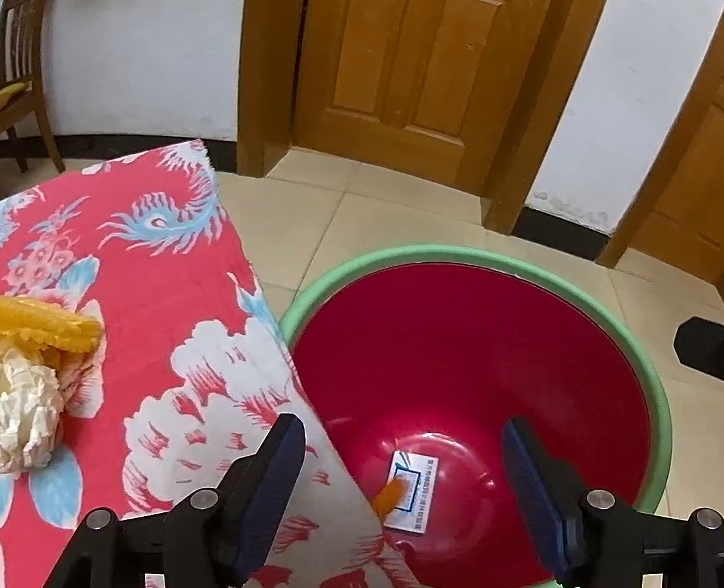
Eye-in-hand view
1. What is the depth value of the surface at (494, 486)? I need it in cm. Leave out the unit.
37.2
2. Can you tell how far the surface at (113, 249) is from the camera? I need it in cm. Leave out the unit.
21.4
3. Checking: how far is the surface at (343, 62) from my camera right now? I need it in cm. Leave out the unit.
121.7
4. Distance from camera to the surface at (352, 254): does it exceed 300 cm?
Nope.
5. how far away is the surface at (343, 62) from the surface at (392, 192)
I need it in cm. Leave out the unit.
52.2
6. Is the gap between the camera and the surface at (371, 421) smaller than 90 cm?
Yep.
